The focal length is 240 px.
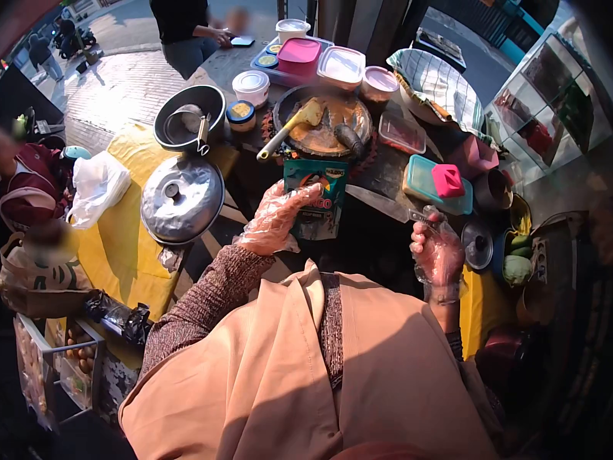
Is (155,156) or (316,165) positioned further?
(155,156)

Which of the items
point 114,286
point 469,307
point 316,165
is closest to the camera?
point 316,165

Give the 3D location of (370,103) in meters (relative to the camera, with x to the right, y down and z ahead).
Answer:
(0.218, -0.419, 0.683)

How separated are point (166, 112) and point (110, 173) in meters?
0.285

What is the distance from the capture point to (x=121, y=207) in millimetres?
638

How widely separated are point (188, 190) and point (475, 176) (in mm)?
978

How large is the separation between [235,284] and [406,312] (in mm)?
236

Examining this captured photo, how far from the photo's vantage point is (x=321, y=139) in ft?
2.170

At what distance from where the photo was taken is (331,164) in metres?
0.325

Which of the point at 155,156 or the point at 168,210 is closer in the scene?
the point at 168,210

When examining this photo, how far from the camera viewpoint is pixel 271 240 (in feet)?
1.061

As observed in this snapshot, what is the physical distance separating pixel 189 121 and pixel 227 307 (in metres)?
0.634

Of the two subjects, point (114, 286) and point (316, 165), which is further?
point (114, 286)

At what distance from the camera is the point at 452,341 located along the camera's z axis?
0.324 metres

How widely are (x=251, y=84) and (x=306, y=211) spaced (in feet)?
1.770

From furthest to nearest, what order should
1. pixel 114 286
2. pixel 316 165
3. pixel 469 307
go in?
pixel 469 307, pixel 114 286, pixel 316 165

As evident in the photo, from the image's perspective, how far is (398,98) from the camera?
0.776 metres

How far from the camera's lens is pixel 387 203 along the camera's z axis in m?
0.400

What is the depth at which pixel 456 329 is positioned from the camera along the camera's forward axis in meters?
0.335

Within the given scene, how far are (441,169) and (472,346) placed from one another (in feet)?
1.981

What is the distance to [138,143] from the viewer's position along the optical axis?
26.57 inches

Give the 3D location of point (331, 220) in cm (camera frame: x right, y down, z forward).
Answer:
(3.7, -1.5, 35.3)

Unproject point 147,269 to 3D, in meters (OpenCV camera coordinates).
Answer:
(-0.474, 0.115, 0.582)
